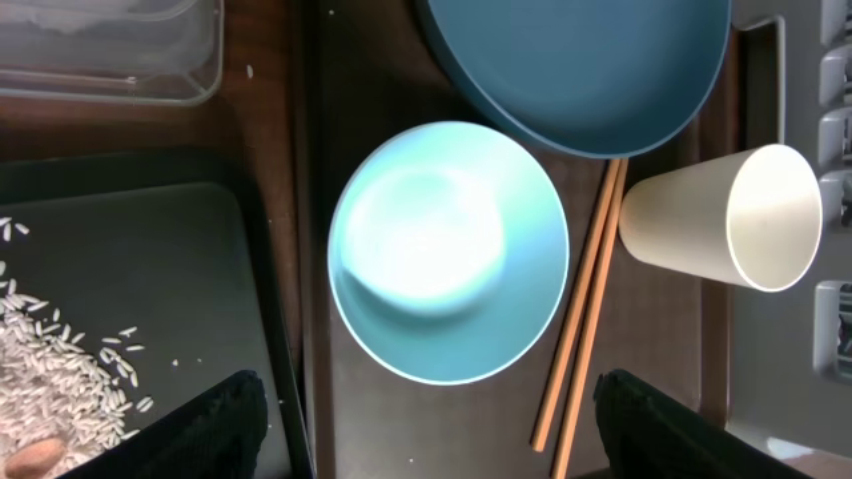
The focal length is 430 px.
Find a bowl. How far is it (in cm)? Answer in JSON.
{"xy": [447, 237], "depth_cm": 24.2}
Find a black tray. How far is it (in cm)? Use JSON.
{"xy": [143, 252], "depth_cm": 19.1}
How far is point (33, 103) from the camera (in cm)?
17.7
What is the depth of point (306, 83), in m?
0.216
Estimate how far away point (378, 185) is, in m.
0.224
